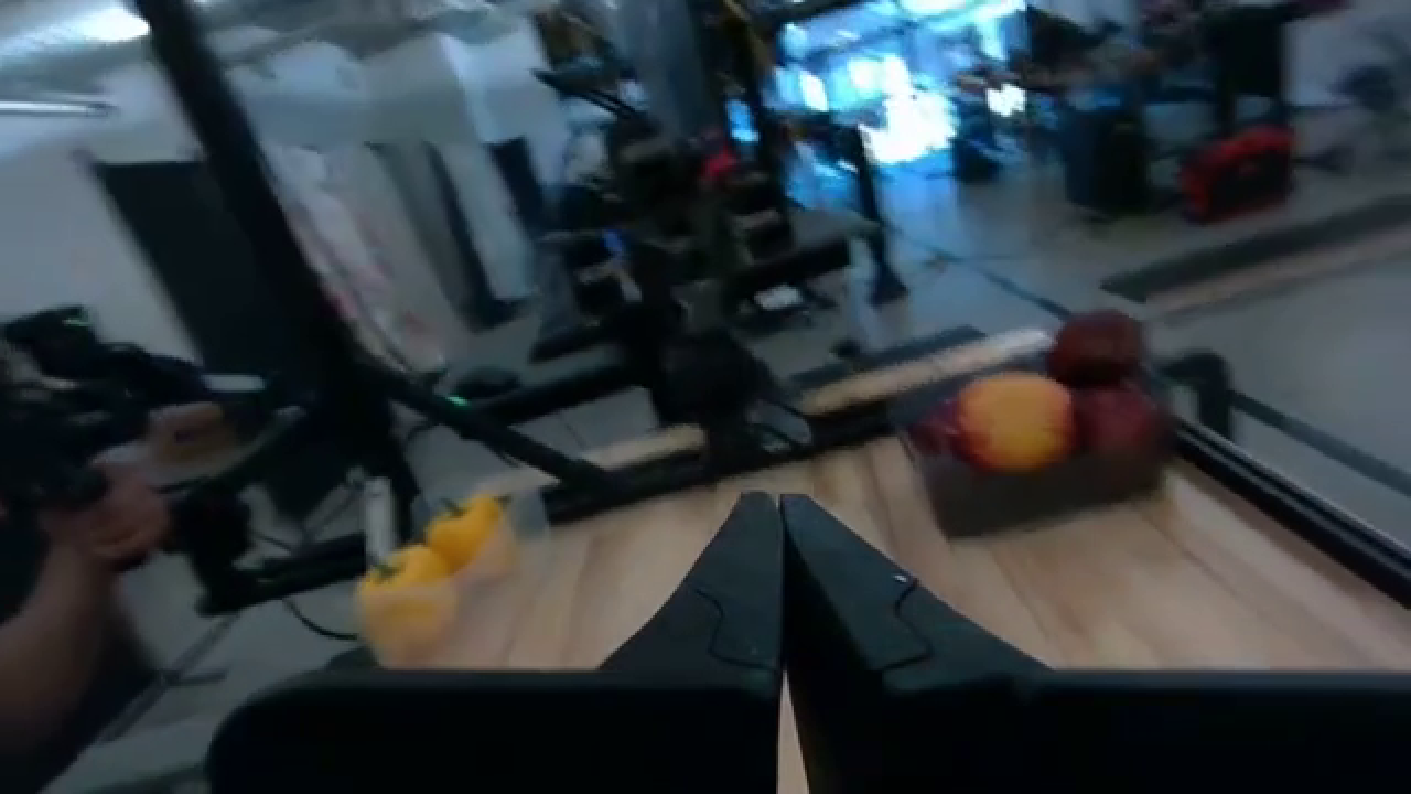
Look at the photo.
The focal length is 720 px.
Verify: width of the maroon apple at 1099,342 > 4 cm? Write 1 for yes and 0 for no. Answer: 1
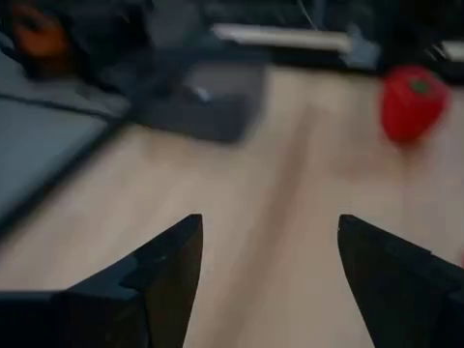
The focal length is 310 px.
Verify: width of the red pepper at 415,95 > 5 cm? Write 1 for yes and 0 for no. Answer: 1
